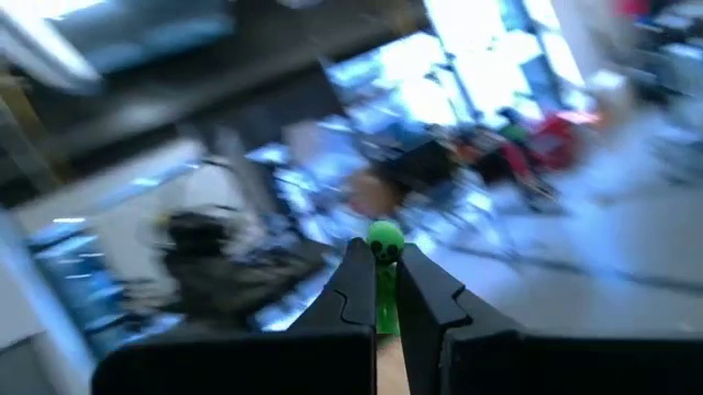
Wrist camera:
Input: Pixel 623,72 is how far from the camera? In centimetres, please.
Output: It's 380.8 cm away.
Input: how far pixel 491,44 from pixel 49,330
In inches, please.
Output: Around 198.5 in, point to point.
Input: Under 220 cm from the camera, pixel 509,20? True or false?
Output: false
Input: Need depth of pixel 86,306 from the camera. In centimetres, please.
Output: Looks like 308.8 cm.
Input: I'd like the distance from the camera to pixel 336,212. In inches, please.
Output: Close to 140.1 in.
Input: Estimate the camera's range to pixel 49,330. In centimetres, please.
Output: It's 281.5 cm away.
